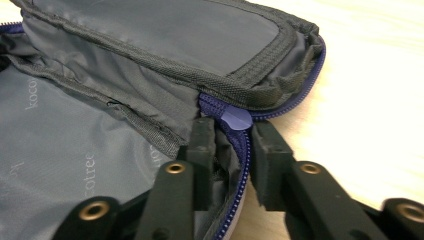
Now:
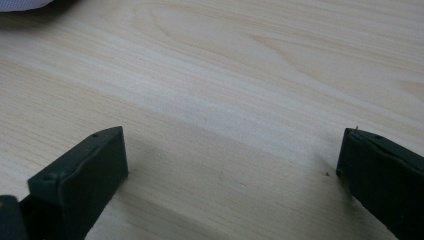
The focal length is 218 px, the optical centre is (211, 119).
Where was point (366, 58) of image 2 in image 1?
out of view
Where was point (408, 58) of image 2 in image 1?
out of view
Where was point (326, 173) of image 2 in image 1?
out of view
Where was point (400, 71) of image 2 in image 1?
out of view
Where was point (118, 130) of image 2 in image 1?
on the gripper
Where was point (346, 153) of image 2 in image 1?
on the gripper
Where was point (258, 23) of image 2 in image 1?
out of view
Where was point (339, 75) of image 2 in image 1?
out of view
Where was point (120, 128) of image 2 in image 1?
on the gripper
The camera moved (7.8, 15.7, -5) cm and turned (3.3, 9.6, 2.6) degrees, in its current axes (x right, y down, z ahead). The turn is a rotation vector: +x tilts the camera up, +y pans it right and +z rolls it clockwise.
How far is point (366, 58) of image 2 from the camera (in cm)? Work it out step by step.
Same point in image 1: out of view, so can't triangulate
Depth by eye ≈ 13.1 cm
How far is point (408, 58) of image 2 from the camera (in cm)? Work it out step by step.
Same point in image 1: out of view, so can't triangulate
Depth by eye ≈ 13.1 cm
